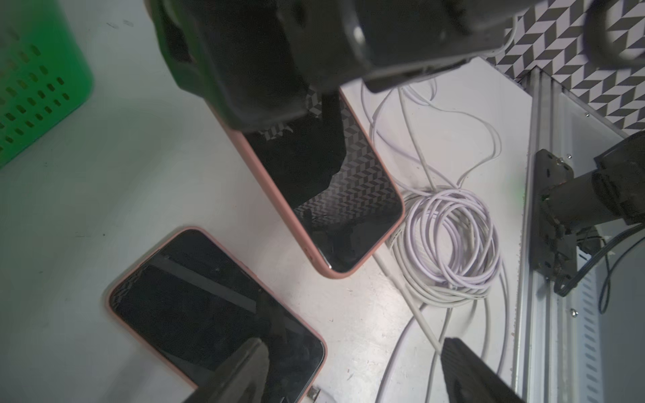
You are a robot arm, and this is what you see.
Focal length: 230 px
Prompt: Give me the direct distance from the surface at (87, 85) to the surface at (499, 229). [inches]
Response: 17.4

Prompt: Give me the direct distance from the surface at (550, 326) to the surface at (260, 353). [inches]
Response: 13.4

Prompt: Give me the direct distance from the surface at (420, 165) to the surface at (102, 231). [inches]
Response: 12.3

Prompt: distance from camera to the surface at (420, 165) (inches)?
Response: 11.1

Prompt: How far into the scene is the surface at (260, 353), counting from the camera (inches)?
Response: 3.4

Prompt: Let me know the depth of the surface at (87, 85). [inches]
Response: 7.3

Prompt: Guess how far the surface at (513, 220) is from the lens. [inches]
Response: 11.8

